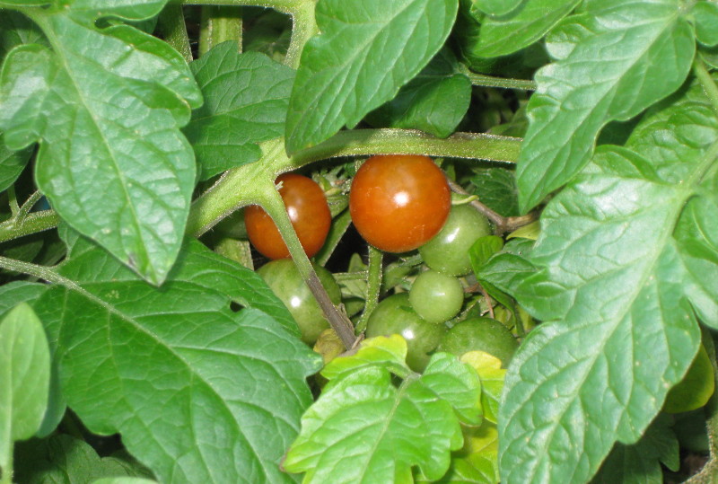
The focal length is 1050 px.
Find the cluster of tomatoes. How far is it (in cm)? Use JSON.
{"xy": [396, 228], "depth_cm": 28.8}
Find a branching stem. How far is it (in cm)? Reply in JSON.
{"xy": [372, 286], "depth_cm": 30.9}
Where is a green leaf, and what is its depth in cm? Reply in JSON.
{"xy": [236, 106], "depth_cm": 27.7}
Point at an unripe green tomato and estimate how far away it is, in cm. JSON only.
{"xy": [301, 295], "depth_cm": 29.5}
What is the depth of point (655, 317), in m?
0.230
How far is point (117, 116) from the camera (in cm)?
23.3
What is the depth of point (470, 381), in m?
0.250
